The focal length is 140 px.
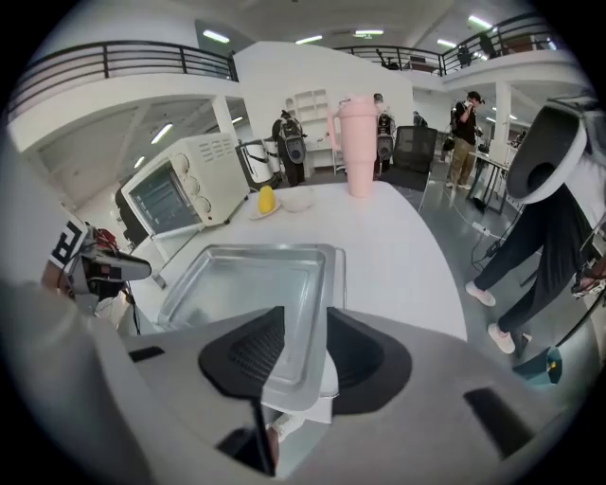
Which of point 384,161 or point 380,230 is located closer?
point 380,230

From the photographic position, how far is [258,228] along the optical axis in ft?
1.182

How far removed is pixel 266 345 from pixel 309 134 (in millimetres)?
3728

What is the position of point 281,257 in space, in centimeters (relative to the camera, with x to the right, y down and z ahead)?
(-4.2, 3.5, 26.3)

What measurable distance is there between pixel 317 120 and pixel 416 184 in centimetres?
269.1

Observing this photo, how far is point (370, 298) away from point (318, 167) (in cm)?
373.2

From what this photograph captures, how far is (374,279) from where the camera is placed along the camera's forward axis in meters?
0.191

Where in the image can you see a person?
(558,217)

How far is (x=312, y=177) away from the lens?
313.3 centimetres

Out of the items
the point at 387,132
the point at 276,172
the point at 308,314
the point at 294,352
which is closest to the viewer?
the point at 294,352

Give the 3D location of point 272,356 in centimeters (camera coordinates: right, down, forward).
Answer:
(-2.4, 8.7, 8.6)

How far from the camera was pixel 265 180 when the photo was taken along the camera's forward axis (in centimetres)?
279.1

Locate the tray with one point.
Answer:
[247,281]

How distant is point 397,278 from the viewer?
0.184m

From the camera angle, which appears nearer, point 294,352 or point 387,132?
point 294,352

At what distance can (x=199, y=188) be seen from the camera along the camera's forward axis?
12.28 inches

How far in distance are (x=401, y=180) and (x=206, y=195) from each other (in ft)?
5.328

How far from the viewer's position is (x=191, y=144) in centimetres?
25.8

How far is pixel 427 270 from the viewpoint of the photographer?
178 mm
